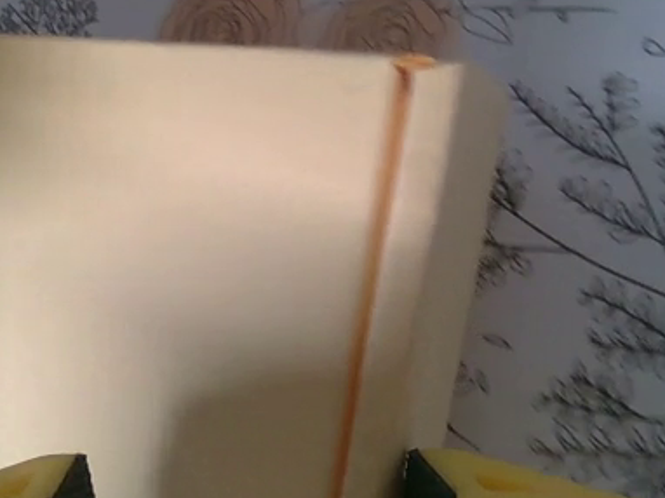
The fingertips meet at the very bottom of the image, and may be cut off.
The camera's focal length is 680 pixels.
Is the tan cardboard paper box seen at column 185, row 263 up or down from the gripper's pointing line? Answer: The gripper should go up.
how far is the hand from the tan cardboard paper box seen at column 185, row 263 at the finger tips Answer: It measures 0.033 metres.
